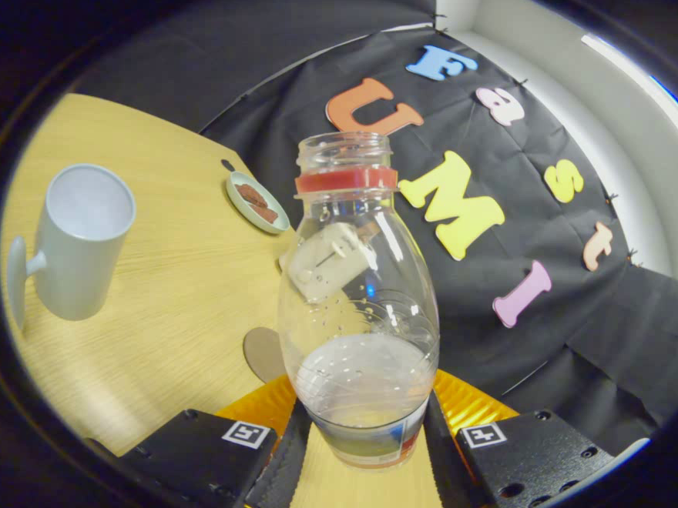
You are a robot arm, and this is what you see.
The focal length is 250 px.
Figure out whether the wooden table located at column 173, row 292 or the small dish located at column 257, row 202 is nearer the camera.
the wooden table
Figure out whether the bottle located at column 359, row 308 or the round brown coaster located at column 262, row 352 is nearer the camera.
the bottle
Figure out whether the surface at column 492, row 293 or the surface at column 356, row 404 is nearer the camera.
the surface at column 356, row 404
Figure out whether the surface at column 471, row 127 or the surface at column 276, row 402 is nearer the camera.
the surface at column 276, row 402
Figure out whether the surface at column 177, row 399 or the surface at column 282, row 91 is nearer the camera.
the surface at column 177, row 399
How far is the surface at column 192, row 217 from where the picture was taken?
41.4 cm
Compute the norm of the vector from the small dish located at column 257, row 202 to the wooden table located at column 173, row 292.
43.3 cm
